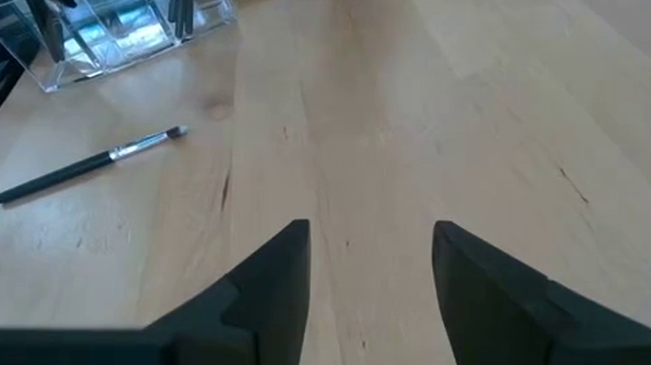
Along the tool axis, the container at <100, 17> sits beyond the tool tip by 289 mm.
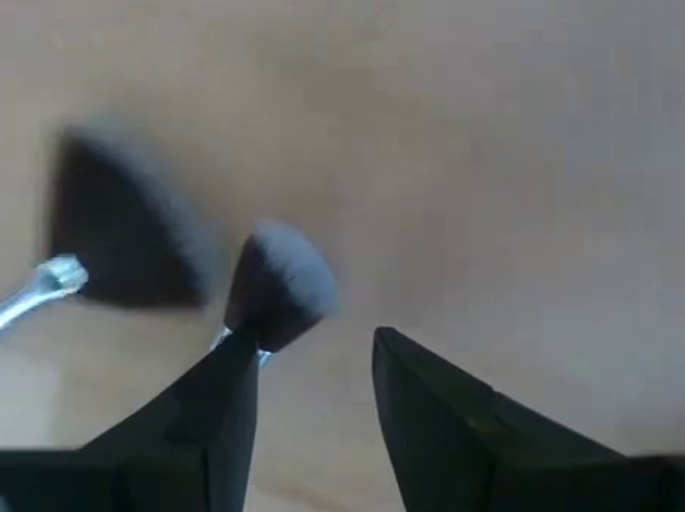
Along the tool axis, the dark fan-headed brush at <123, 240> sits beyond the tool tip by 10 mm.
